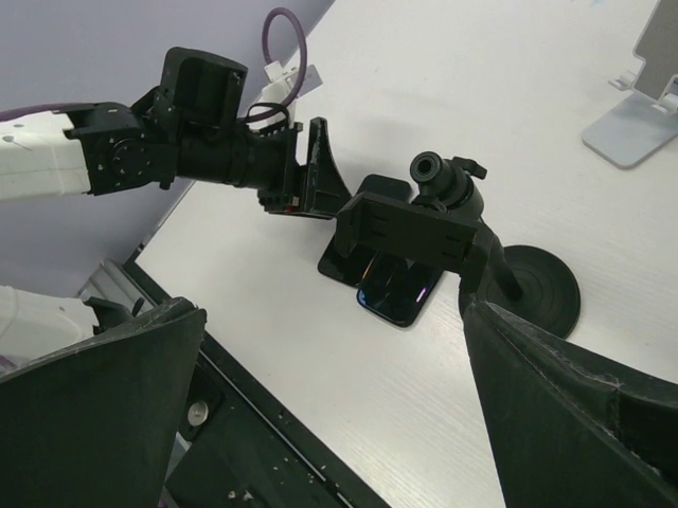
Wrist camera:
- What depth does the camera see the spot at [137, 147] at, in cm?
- 38.3cm
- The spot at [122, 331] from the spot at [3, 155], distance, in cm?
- 31.6cm
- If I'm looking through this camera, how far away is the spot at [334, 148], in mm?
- 663mm
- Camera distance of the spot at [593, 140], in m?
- 0.480m
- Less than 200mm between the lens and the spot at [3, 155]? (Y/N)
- N
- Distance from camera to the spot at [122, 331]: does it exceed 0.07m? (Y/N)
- Y
